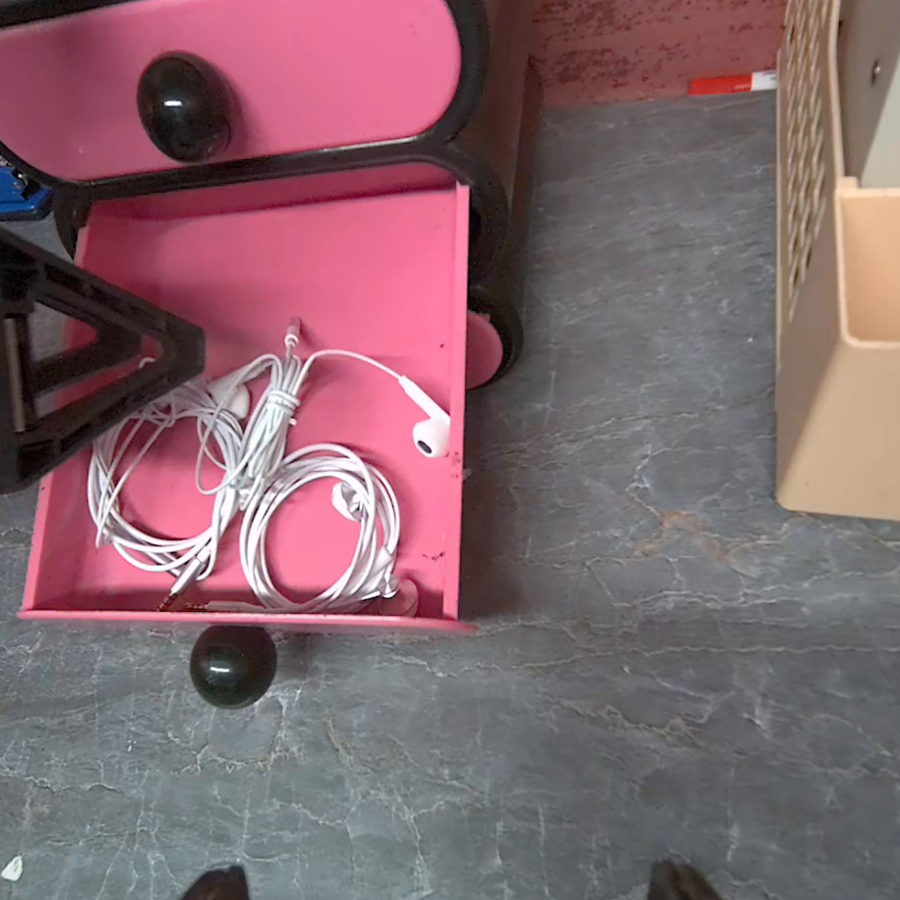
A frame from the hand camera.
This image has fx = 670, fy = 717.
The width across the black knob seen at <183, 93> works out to 29 millimetres.
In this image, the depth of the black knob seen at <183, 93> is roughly 209 millimetres.
